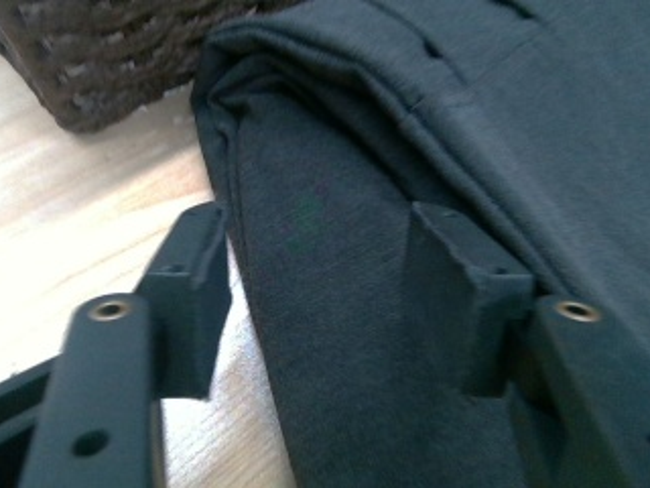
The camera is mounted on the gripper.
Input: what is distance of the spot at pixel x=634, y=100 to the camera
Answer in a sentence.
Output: The z-distance from the camera to the spot at pixel x=634, y=100 is 7.4 in.
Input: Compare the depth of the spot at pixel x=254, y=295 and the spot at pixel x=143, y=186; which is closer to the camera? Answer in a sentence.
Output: Of the spot at pixel x=143, y=186 and the spot at pixel x=254, y=295, the one nearer the lens is the spot at pixel x=254, y=295.
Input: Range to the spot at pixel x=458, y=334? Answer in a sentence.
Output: Seen from the camera, the spot at pixel x=458, y=334 lies at a depth of 3.3 in.
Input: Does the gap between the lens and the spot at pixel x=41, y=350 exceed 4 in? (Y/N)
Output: Y
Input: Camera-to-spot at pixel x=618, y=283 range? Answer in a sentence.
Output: The photo places the spot at pixel x=618, y=283 at a depth of 5.4 in.
